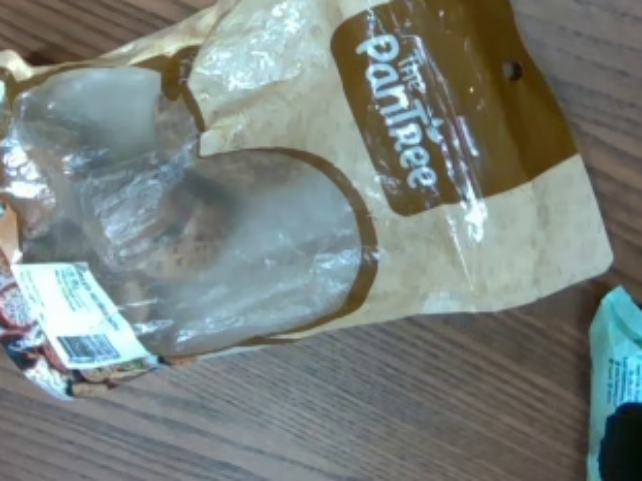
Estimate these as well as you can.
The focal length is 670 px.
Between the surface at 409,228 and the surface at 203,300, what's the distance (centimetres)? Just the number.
7.8
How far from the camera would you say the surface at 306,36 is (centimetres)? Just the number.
20.4
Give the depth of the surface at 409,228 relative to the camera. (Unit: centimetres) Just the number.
23.0
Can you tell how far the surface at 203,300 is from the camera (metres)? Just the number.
0.241
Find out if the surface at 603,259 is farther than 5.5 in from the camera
yes
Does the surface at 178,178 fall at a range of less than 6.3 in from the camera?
no
